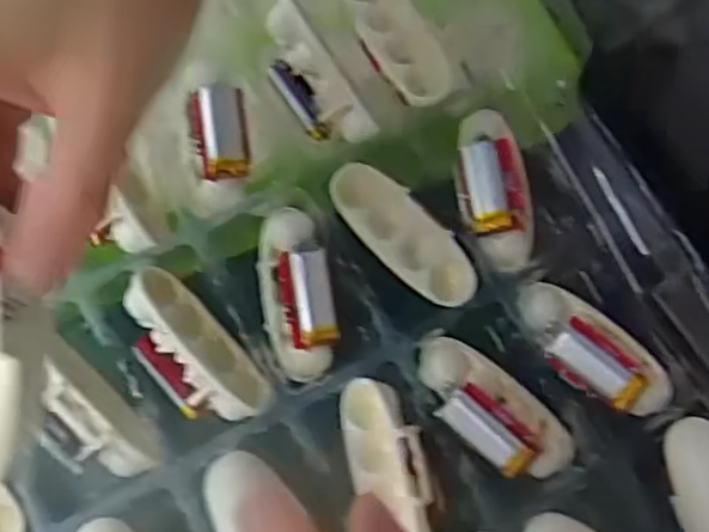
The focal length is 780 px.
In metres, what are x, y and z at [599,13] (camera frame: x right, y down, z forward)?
(0.337, -0.347, 1.036)

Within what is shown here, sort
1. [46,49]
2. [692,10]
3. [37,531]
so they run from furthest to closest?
[692,10] > [37,531] > [46,49]

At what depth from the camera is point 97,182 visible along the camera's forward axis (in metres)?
0.18

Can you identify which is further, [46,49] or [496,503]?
[496,503]

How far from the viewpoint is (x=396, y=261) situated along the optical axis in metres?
0.28

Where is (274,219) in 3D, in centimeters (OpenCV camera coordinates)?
(-3.0, -1.8, 29.6)

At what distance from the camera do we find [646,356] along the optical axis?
28.5 cm

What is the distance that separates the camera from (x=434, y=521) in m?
0.27

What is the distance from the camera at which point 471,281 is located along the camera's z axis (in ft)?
0.93

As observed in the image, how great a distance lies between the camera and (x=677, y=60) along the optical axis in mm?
983

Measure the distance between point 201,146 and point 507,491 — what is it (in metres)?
0.17

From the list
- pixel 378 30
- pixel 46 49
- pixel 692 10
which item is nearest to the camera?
pixel 46 49

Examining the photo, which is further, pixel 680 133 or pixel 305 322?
pixel 680 133

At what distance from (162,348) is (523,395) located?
131mm

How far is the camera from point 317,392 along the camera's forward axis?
10.78 inches

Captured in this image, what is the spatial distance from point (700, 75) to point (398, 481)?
0.88 meters

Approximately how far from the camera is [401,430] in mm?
270

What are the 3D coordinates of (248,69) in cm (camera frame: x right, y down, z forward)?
(-5.0, -9.3, 36.6)

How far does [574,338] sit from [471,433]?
0.05 meters

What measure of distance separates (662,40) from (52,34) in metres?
0.97

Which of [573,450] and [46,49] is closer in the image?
[46,49]

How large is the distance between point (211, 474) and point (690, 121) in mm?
902

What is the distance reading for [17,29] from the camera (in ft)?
0.56
